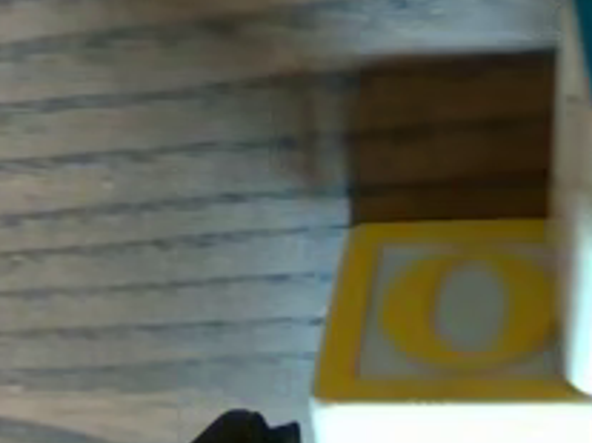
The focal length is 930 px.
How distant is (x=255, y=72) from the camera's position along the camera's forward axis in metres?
0.107

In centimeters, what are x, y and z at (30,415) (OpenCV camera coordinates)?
(-3.8, 2.8, 14.7)

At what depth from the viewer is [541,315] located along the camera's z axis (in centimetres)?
9.6

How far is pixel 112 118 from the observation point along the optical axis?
114mm

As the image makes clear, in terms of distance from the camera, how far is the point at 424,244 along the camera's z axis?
11.0 centimetres

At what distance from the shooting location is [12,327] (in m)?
0.137

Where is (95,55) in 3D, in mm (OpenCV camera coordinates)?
(-22, -19, 110)

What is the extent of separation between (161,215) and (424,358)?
0.043 m

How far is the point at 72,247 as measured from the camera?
127 millimetres

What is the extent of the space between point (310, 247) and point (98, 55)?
0.034m

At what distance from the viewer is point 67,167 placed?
0.119 m

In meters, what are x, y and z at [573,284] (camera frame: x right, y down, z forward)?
(0.024, 0.006, 0.080)

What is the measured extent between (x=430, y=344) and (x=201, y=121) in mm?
38

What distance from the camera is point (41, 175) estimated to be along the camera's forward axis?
0.121m

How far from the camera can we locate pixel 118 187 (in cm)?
12.0

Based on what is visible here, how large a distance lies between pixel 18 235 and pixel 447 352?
61 mm
